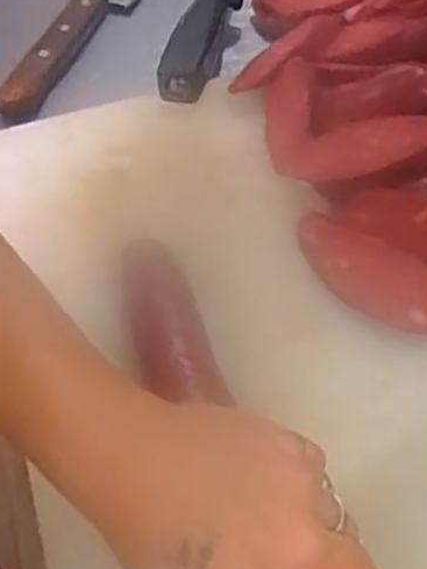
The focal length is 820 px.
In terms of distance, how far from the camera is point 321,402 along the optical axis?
0.426 m

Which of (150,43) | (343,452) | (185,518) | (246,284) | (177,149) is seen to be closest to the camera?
(185,518)

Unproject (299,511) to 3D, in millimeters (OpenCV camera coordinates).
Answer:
(31, 81, 302)

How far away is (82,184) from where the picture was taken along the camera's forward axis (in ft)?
1.637

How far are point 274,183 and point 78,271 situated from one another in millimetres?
129

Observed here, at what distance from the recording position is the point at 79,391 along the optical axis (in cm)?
32.9

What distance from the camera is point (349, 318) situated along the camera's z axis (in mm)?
445

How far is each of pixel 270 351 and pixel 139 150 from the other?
157 mm

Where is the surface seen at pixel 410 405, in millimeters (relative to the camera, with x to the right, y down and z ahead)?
(99, 60, 417)

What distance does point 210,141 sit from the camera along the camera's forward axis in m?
0.512

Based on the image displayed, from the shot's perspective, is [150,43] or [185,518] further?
[150,43]

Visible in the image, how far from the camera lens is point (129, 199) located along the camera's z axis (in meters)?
0.491

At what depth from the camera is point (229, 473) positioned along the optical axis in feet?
1.019

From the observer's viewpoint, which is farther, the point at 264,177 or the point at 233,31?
the point at 233,31

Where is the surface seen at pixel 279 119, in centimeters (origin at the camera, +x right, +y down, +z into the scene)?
(4.2, -10.4, 50.9)

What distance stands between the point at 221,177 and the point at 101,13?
20.2 centimetres

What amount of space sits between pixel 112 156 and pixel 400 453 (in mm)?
246

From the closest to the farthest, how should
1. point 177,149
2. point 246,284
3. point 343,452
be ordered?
1. point 343,452
2. point 246,284
3. point 177,149

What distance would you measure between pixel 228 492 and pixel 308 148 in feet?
0.818

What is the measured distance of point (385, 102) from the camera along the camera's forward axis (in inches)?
18.94

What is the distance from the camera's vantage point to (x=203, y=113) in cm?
52.7

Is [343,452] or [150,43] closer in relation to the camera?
[343,452]

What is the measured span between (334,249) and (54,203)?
170 millimetres
